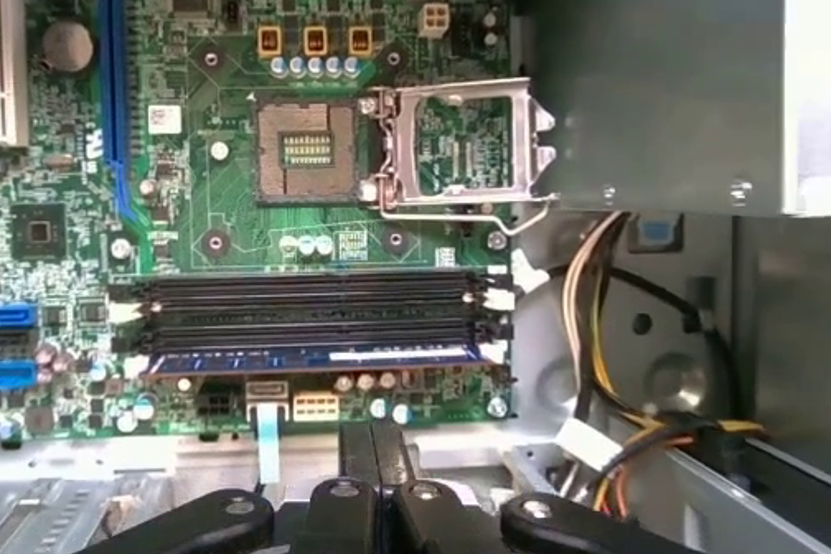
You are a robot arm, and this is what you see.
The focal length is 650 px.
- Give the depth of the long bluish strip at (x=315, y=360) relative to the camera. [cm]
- It's about 25.2 centimetres away.
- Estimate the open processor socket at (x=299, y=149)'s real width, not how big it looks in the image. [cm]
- I'd estimate 4.0 centimetres.
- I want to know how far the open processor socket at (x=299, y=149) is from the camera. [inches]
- The open processor socket at (x=299, y=149) sits about 10.6 inches away.
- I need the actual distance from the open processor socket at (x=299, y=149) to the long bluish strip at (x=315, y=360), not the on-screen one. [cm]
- I'd say 8.6 centimetres.
